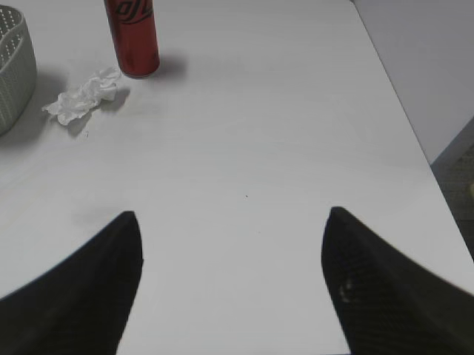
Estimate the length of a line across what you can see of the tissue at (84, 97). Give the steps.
Real size ≈ 8.6 cm
Edges: (54, 116), (119, 77)
Size in the image = √((119 - 54)² + (116 - 77)²) = 76 px
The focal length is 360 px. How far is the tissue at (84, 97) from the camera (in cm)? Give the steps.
Distance = focal length × real size / size in the image = 360 × 8.6 / 76 = 40.7 cm
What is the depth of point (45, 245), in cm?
33.9
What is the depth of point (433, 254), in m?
0.35
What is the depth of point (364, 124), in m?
0.46
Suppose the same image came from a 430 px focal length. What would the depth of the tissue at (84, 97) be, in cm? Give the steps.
Distance = focal length × real size / size in the image = 430 × 8.6 / 76 = 48.7 cm
